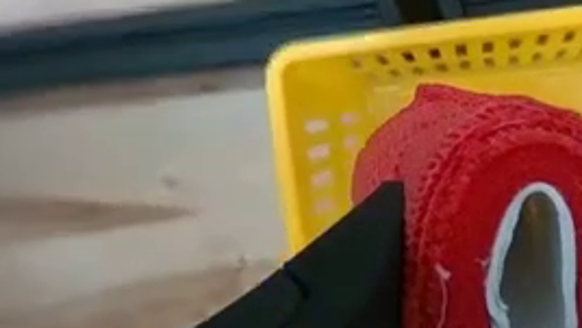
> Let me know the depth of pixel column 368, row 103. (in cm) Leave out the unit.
21.3
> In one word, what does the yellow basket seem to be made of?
Plastic
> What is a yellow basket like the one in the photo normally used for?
Holding or storing small items
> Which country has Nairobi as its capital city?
Kenya
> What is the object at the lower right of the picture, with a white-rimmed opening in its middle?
A roll of red textured material
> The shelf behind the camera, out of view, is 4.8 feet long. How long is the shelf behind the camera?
The shelf behind the camera is 4.8 feet long.
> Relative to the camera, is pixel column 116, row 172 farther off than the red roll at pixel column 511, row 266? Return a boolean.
true
